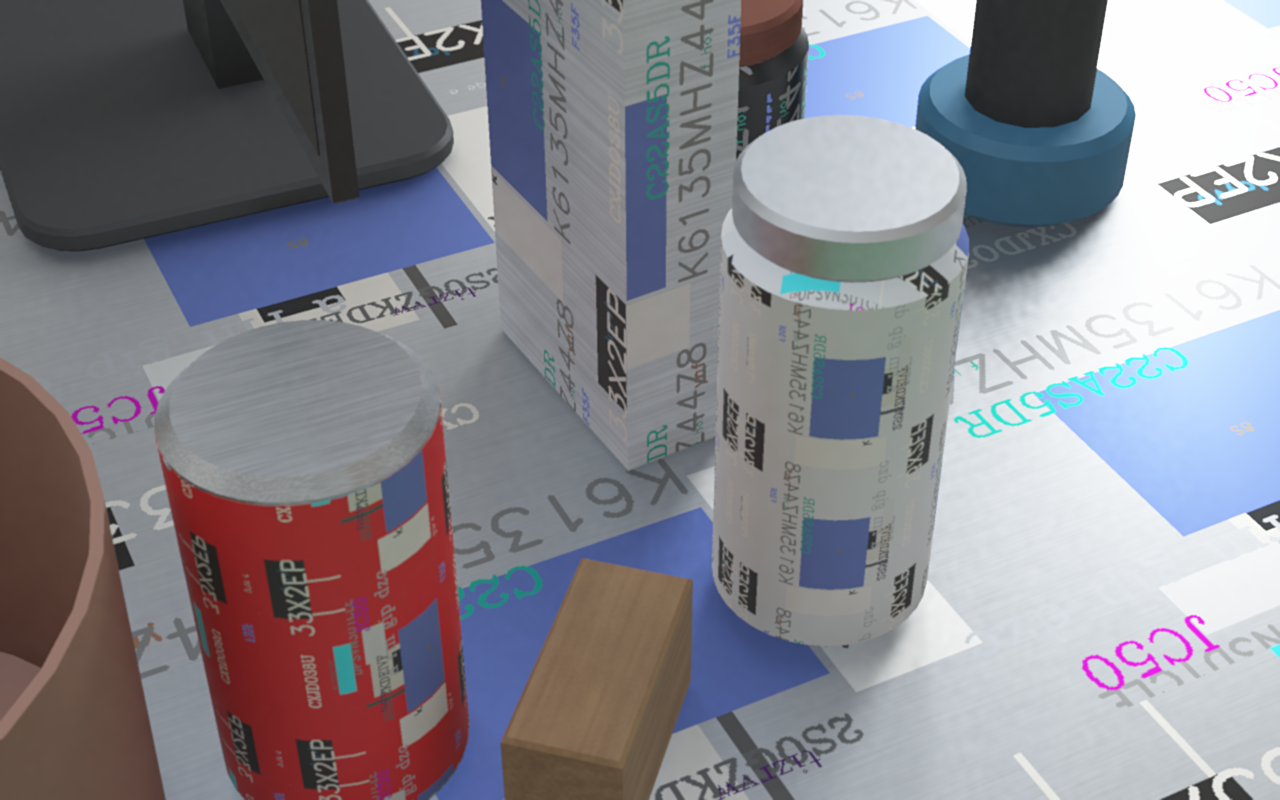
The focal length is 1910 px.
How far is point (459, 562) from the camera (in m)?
0.574
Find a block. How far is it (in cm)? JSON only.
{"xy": [603, 689], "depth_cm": 47.8}
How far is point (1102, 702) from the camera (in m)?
0.530
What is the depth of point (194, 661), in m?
0.543
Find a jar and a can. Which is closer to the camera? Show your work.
Jar: pixel (835, 374), depth ~ 47.8 cm
Can: pixel (319, 560), depth ~ 43.1 cm
Compare the depths: 43.1 < 47.8
Closer: can
